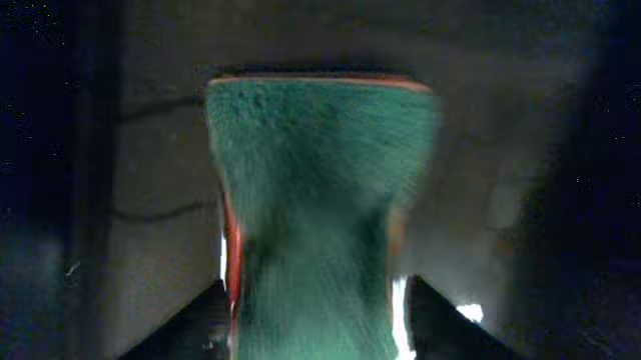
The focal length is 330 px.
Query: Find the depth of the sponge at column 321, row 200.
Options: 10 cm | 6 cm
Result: 10 cm
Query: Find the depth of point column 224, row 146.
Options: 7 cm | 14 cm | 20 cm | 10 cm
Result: 10 cm
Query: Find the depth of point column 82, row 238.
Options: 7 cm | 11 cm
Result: 11 cm
